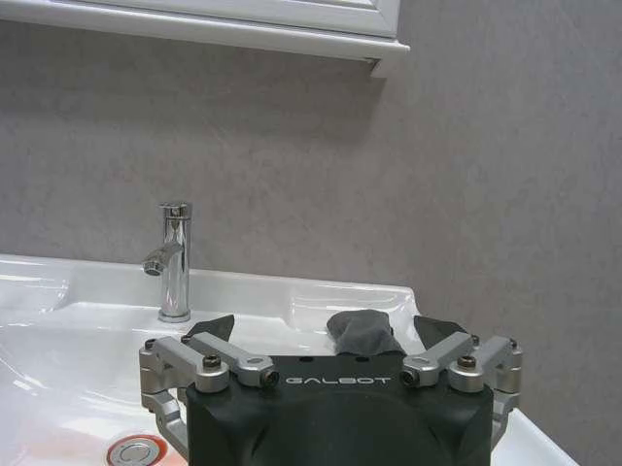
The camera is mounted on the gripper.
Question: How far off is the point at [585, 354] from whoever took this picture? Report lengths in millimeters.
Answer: ~729 mm

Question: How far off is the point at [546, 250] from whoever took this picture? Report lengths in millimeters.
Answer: ~702 mm

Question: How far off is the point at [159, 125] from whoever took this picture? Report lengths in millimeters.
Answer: ~645 mm

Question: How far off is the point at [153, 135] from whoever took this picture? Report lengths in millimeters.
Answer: ~646 mm

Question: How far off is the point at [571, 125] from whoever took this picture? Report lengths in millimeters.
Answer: ~677 mm

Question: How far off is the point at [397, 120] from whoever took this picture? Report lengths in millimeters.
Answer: ~662 mm

